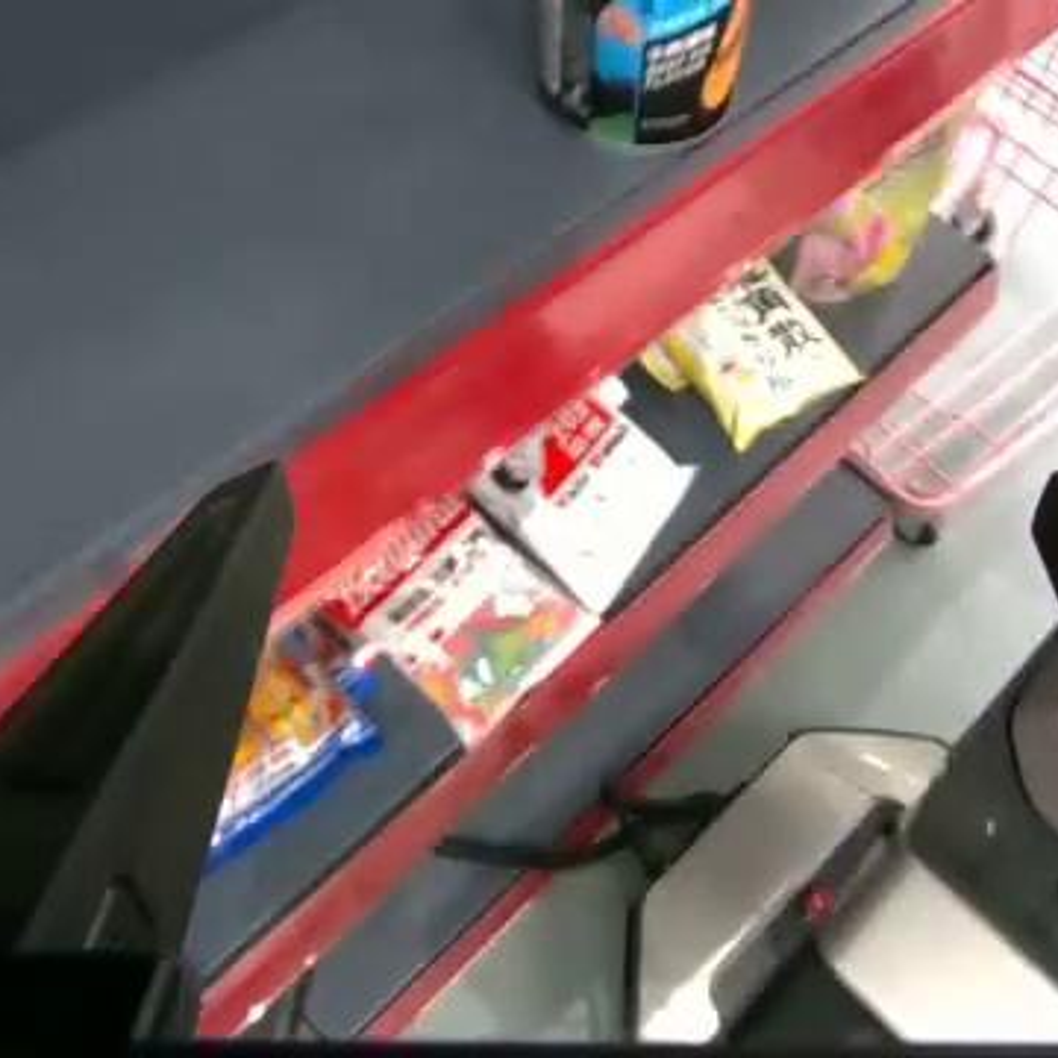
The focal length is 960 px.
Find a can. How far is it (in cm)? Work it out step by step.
Position in the image: (642, 57)
Edges: (542, 73), (736, 73)
Size in pixels = 736 - 542 = 194 px
Real size ≈ 6.0 cm
Depth = focal length × real size / size in pixels = 960 × 6.0 / 194 = 29.7 cm
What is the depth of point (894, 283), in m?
0.85
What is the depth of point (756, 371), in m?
0.76
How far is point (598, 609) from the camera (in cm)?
68.8
